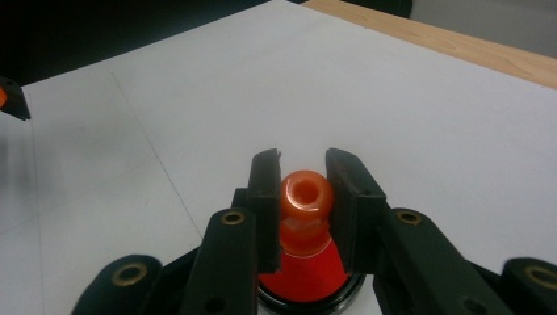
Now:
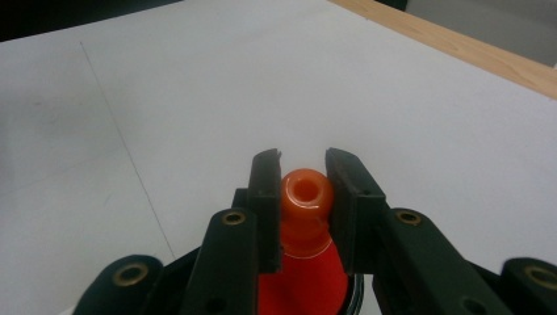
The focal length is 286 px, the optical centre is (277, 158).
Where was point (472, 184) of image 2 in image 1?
[468, 168]
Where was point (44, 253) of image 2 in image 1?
[99, 249]
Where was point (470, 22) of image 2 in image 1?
[478, 19]
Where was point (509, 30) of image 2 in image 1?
[519, 23]
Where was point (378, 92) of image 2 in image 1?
[379, 94]
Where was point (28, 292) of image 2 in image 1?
[90, 279]
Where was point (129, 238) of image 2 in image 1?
[167, 233]
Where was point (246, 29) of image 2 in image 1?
[255, 48]
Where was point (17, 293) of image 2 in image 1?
[83, 280]
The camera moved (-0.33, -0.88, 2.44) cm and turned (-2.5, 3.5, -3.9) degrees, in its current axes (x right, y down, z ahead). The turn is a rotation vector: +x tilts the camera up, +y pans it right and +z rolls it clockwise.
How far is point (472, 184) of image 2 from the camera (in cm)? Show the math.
Same point in image 1: (468, 168)
Lens distortion: small
Corrected for the turn = (468, 168) rotated by (2.5, -3.5, 3.9) degrees = (443, 167)
Shift in x = 443 - 472 = -29 px
Pixels from centre = 443 - 277 = 166 px
Depth = (focal length * move right - pixels from centre * move ahead) / shift = (286 * (-0.33) - 166 * 2.44) / (-29) = (-94.38 - 405.04) / (-29) = -499.42 / (-29) = 17.2 cm
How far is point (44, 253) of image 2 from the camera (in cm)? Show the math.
Same point in image 1: (99, 249)
Lens distortion: small
Corrected for the turn = (99, 249) rotated by (2.5, -3.5, 3.9) degrees = (71, 226)
Shift in x = 71 - 44 = 27 px
Pixels from centre = 71 - 277 = -206 px
Depth = (focal length * move right - pixels from centre * move ahead) / shift = (286 * (-0.33) - (-206) * 2.44) / 27 = (-94.38 - (-502.64)) / 27 = 408.26 / 27 = 15.1 cm
